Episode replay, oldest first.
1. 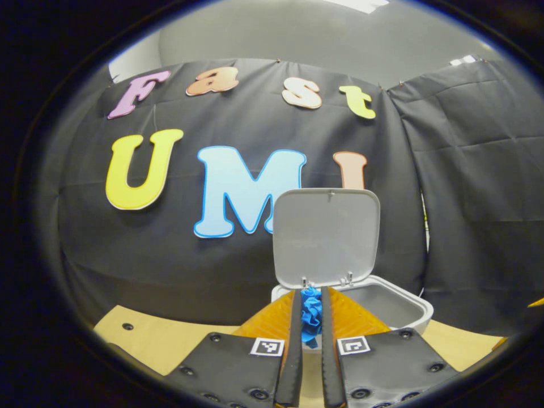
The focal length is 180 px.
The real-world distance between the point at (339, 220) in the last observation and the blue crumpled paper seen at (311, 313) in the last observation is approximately 23.6cm.
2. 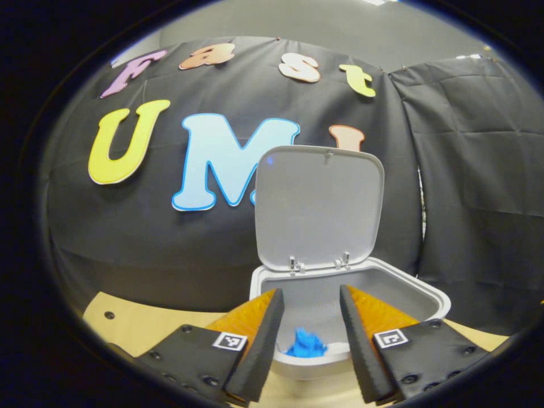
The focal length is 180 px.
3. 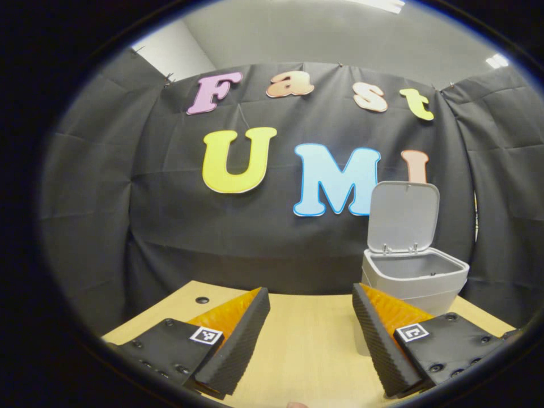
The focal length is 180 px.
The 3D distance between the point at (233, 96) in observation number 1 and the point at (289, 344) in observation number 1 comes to 83.8cm.
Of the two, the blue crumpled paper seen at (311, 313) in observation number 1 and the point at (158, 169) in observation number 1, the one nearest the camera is the blue crumpled paper seen at (311, 313) in observation number 1.
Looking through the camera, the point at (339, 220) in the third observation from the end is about 31.0cm away.
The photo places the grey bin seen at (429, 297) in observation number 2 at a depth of 12.5cm.
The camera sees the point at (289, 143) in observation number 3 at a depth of 72.3cm.
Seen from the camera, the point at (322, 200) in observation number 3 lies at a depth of 68.1cm.
